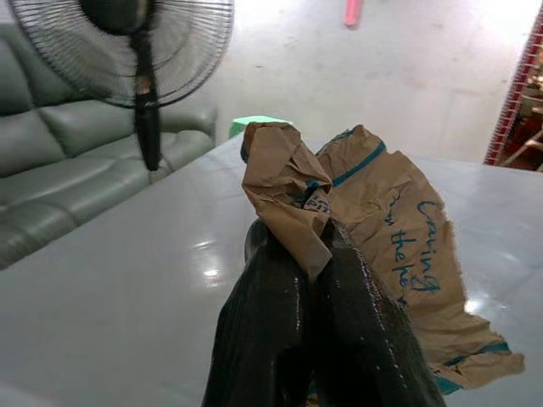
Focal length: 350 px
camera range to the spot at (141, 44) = 74.7 cm
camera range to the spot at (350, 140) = 13.2 cm
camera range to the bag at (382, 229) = 11.8 cm
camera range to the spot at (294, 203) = 8.7 cm
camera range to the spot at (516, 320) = 31.3 cm
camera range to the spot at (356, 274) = 6.4 cm
